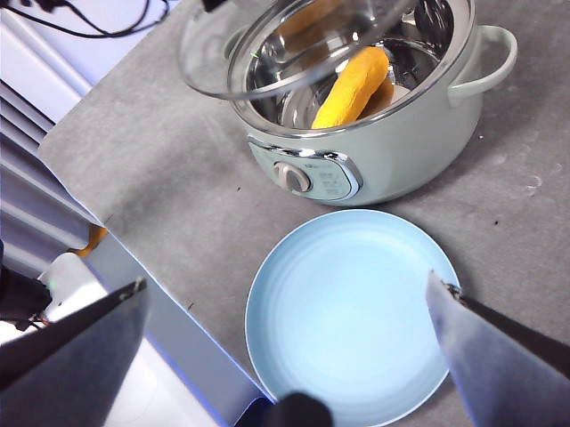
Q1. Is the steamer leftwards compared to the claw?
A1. no

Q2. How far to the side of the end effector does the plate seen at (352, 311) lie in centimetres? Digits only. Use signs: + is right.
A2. +5.7

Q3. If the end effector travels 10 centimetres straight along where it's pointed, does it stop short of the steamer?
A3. yes

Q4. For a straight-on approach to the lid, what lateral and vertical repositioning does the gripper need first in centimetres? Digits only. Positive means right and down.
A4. (-2.6, -7.5)

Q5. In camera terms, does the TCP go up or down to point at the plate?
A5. down

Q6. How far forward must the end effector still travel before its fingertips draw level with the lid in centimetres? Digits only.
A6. 37.6

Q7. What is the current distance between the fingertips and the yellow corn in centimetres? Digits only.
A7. 33.0

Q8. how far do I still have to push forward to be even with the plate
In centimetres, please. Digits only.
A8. 20.4

